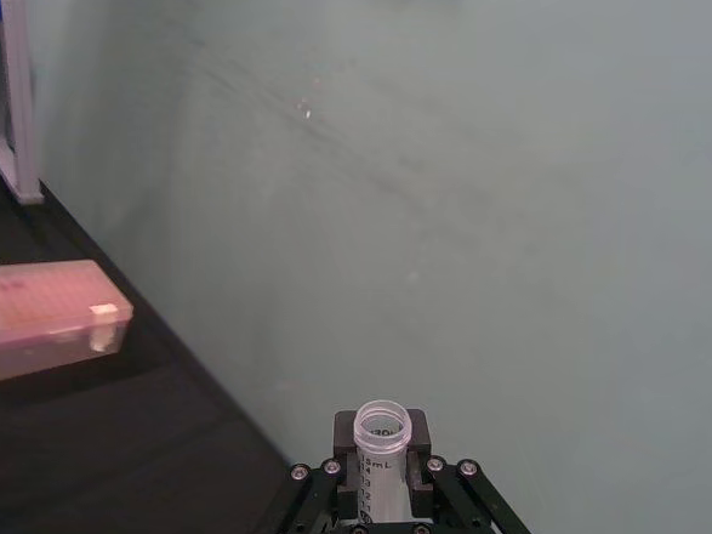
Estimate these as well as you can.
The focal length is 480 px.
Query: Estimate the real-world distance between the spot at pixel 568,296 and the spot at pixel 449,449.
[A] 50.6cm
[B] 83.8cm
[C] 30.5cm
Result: C
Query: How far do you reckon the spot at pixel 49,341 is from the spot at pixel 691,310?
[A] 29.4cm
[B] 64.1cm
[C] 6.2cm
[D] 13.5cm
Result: B
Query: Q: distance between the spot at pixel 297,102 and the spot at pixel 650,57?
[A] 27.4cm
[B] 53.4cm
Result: B
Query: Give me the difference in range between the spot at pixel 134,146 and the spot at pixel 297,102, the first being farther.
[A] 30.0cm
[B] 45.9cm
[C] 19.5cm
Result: A
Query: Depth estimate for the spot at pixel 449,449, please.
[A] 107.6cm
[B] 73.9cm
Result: B
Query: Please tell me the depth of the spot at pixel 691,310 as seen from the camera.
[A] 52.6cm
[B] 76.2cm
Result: A
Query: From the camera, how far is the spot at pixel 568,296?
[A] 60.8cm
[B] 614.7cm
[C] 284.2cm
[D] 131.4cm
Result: A
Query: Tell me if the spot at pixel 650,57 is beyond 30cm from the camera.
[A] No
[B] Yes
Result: B
